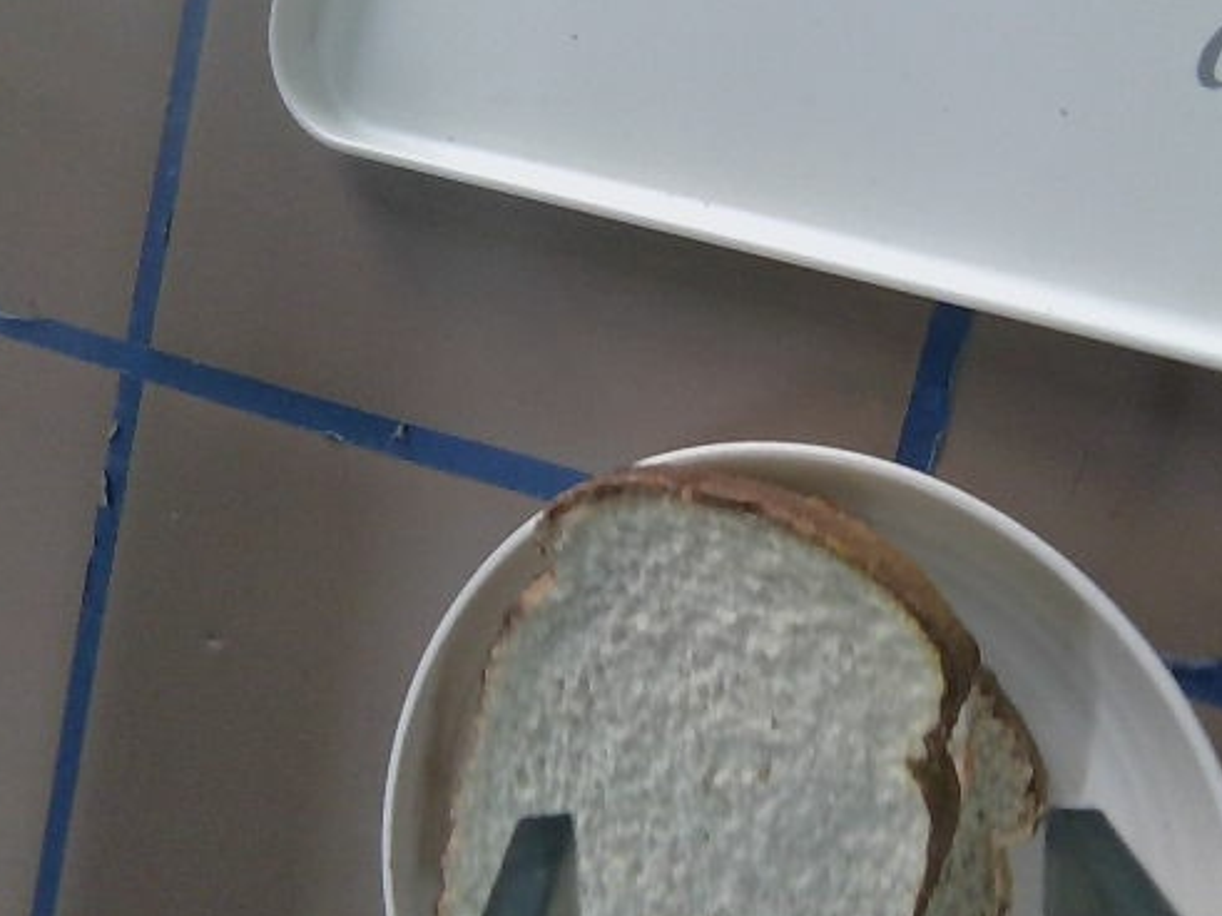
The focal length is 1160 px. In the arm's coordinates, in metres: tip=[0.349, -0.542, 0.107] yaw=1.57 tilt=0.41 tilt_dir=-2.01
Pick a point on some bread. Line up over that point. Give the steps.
Bread: at (792, 762)
Spot straight below the gripper: (902, 777)
Error right in the picture ≈ -0.022 m
Error up in the picture ≈ 0.001 m
Picture right, in the arm's axes = (cos(yaw), sin(yaw)) = (cos(1.57), sin(1.57)) = (0.001, 1.000)
Picture up, in the arm's axes = (-sin(yaw), cos(yaw)) = (-1.000, 0.001)
Move = error right · picture right + error up · picture up = -0.022 · (0.001, 1.000) + 0.001 · (-1.000, 0.001) = (-0.001, -0.022) m
Target = tip + move = (0.349, -0.542) + (-0.001, -0.022) = (0.348, -0.564) m
Length of the move = √((-0.001)² + (-0.022)²) = 0.022 m
Lined up to begin with (within 0.02 m)? 0.022 ≥ 0.02, so no
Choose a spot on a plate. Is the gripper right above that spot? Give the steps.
Plate: at (1111, 723)
Spot straight below the gripper: (902, 777)
Error right in the picture ≈ 0.035 m
Error up in the picture ≈ 0.006 m
Picture right, in the arm's axes = (cos(yaw), sin(yaw)) = (cos(1.57), sin(1.57)) = (0.001, 1.000)
Picture up, in the arm's axes = (-sin(yaw), cos(yaw)) = (-1.000, 0.001)
Move = error right · picture right + error up · picture up = 0.035 · (0.001, 1.000) + 0.006 · (-1.000, 0.001) = (-0.006, 0.035) m
Target = tip + move = (0.349, -0.542) + (-0.006, 0.035) = (0.343, -0.507) m
Length of the move = √((-0.006)² + 0.035²) = 0.036 m
Lined up (within 0.02 m)? 0.036 ≥ 0.02, so no
